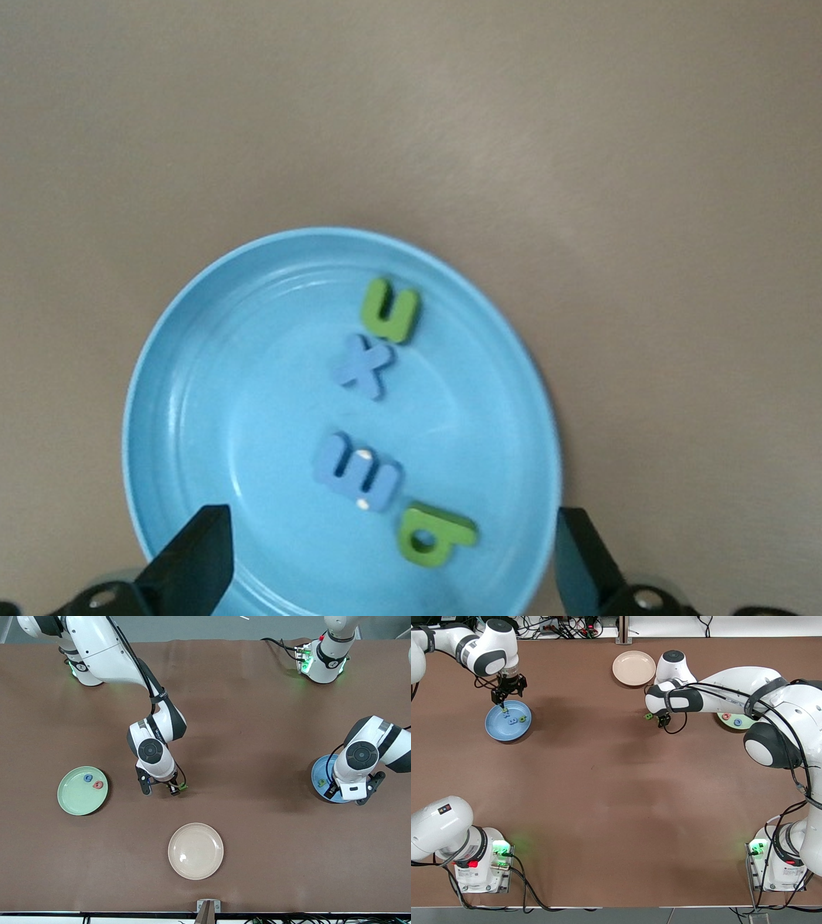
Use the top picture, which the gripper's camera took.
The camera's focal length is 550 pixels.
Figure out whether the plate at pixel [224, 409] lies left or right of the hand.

Looks like left.

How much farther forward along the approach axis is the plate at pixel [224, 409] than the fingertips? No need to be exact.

10 cm in the pointing direction.

